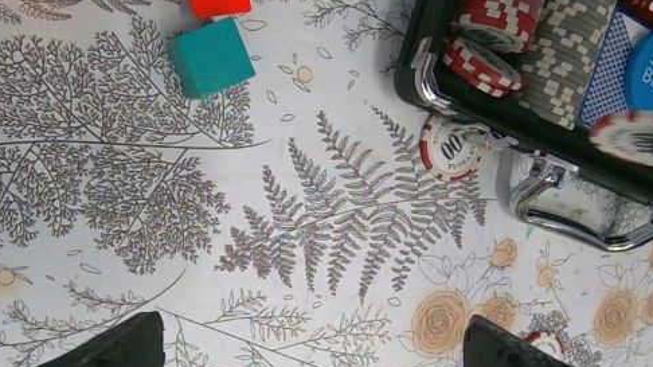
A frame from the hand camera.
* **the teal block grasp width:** 1.1 in
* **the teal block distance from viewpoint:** 8.9 in
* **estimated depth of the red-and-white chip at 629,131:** 7.7 in
